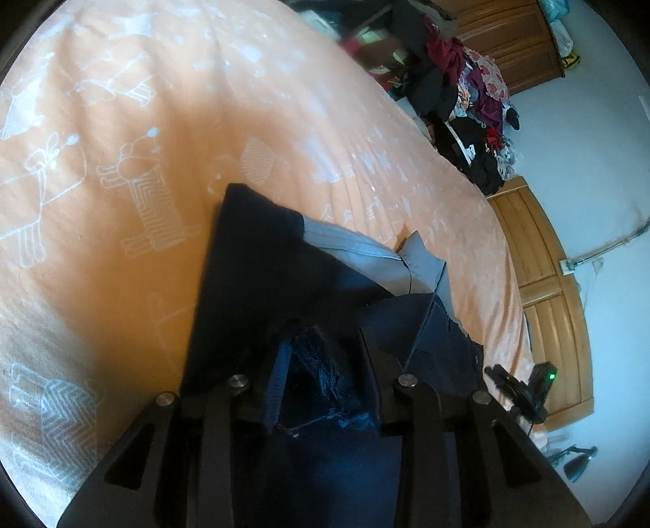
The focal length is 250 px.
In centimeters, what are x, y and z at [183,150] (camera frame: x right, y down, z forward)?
(-7.2, -6.1, 10.3)

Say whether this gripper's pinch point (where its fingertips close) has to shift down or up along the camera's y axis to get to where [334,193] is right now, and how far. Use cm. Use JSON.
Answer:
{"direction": "up", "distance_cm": 9.6}

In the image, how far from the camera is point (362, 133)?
324 millimetres

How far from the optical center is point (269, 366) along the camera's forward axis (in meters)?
0.08

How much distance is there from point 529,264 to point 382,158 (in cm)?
126.2

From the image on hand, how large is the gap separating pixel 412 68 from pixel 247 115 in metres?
1.44

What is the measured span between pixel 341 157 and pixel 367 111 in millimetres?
263

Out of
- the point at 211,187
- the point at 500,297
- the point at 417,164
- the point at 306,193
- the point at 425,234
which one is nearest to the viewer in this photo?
the point at 211,187

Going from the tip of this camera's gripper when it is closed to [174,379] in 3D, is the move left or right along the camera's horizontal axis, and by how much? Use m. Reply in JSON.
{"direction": "left", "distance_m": 0.056}

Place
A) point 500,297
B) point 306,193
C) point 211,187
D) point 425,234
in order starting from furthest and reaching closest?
point 500,297 → point 425,234 → point 306,193 → point 211,187

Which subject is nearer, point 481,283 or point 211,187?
point 211,187

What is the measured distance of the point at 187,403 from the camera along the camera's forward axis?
6.2 cm

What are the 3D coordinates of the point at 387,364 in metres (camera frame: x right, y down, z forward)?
(0.024, 0.036, 0.087)

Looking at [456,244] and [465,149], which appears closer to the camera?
[456,244]

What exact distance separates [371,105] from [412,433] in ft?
1.91

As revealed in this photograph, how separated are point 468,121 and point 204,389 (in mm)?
1736

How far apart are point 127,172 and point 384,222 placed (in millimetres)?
236

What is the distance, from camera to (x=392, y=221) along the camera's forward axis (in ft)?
0.93

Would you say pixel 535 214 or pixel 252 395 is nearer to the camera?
pixel 252 395

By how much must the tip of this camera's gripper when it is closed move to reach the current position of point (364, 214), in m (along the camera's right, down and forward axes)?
(0.038, -0.085, 0.096)

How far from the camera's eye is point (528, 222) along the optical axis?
1105 mm

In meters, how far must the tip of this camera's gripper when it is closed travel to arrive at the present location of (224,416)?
0.08

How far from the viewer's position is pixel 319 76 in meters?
0.29

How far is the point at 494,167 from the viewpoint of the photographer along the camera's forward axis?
3.949 ft

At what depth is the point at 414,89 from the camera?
104.6 centimetres

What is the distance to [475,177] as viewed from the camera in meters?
1.21

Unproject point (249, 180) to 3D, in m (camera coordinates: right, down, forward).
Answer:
(-0.043, -0.052, 0.134)
